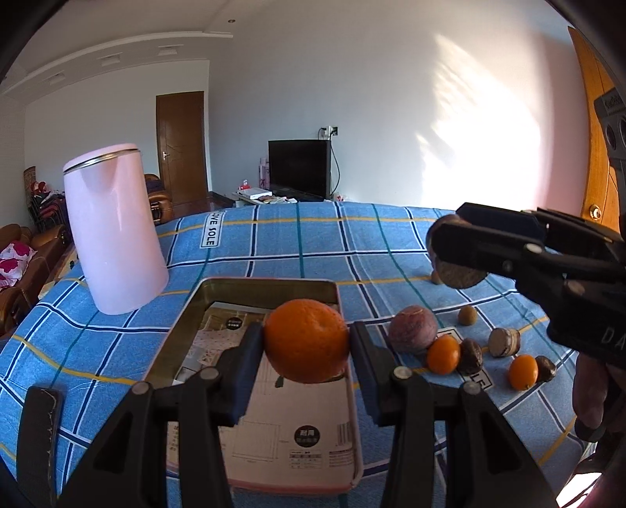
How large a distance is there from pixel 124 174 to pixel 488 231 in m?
0.336

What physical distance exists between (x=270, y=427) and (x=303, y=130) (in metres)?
2.106

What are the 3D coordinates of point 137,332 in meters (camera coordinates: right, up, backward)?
(-0.201, -0.077, -0.225)

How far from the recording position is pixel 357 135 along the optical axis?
1431mm

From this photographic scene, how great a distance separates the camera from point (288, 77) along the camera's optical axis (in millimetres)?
1690

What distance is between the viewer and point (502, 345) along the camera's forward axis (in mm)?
182

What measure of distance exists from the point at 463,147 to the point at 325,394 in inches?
52.02

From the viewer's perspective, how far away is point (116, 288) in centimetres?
24.0

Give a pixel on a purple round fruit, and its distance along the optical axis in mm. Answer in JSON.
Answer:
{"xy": [412, 329], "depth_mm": 193}

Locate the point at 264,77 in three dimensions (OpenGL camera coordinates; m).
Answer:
(-0.442, 2.035, -1.930)

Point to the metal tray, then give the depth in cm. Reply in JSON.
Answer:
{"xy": [183, 320], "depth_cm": 20.5}

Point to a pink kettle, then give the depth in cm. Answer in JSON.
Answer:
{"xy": [114, 231], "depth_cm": 21.9}

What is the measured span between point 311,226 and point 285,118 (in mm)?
2031

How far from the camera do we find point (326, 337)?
107mm

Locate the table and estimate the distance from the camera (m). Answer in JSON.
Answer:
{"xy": [352, 242], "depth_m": 0.406}

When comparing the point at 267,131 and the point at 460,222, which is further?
the point at 267,131

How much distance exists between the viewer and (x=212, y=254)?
1.237ft

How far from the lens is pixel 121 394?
14.9 centimetres

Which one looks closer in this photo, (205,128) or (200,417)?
(200,417)

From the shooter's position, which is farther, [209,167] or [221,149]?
[209,167]

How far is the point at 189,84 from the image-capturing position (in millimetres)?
2838
